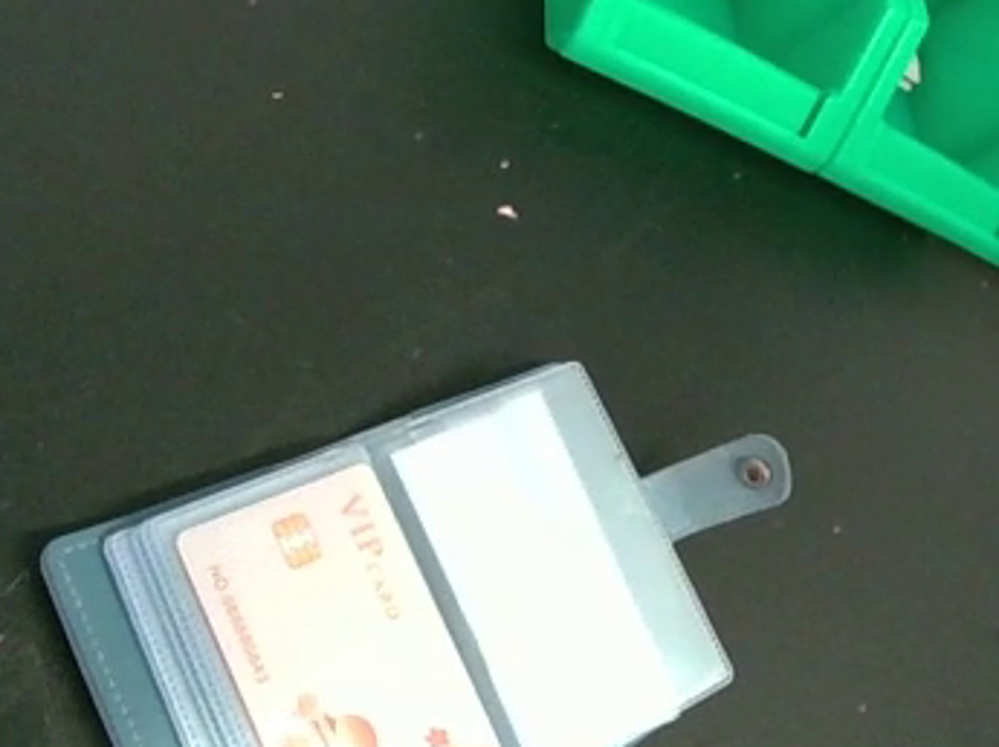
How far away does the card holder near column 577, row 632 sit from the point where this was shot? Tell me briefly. 29.1 centimeters from the camera.
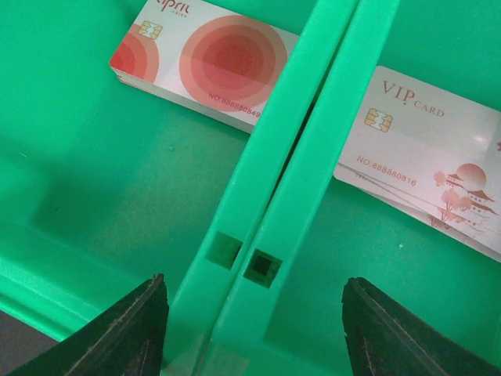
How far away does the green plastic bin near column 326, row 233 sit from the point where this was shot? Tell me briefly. 16.5 centimeters from the camera.
